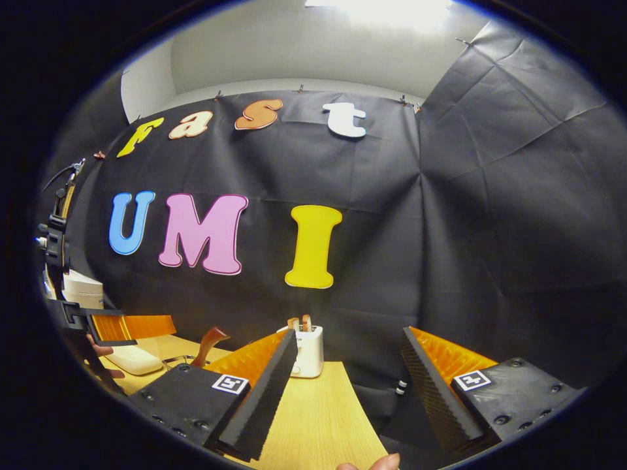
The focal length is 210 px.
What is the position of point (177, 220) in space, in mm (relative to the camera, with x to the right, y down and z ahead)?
(-512, -65, 657)

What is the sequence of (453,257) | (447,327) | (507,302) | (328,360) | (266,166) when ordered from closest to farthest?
(507,302) → (447,327) → (453,257) → (328,360) → (266,166)

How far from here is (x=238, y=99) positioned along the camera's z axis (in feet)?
2.801

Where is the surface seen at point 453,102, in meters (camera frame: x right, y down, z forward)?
(0.528, -0.620, 0.528)

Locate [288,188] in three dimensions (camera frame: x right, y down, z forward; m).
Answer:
(-0.089, -0.181, 0.699)

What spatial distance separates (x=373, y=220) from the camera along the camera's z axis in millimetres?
666

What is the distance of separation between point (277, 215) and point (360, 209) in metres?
0.278

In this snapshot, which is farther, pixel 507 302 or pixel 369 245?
pixel 369 245

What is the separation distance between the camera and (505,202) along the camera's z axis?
33.4 centimetres

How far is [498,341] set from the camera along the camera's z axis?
0.886 feet

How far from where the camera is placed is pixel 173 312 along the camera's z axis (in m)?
0.611

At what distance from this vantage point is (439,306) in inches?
18.29

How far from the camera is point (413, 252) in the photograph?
0.610m

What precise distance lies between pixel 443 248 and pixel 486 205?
0.192 m

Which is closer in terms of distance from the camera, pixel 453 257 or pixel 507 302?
pixel 507 302

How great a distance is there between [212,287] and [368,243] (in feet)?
1.802

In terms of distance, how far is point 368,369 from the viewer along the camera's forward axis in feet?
1.753

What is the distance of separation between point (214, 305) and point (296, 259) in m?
0.345

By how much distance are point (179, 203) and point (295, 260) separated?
20.37 inches

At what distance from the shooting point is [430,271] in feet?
1.760

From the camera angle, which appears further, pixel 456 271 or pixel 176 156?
pixel 176 156

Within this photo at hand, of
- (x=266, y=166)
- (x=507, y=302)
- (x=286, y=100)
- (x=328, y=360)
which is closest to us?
(x=507, y=302)

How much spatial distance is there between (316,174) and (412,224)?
1.269 feet
